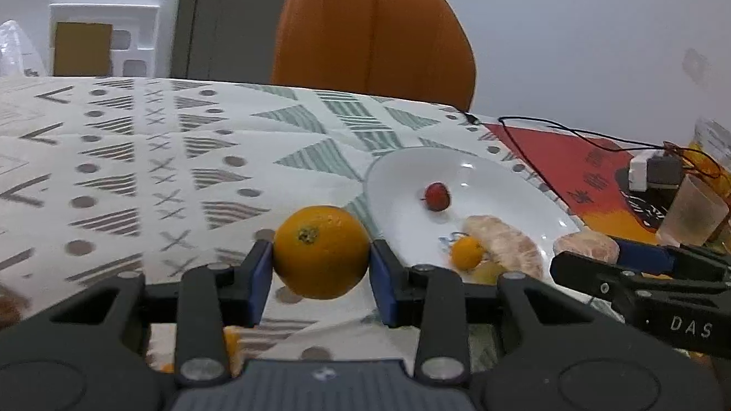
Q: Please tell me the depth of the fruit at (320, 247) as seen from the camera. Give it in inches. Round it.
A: approximately 5in
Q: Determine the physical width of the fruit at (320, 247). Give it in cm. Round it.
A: approximately 3cm
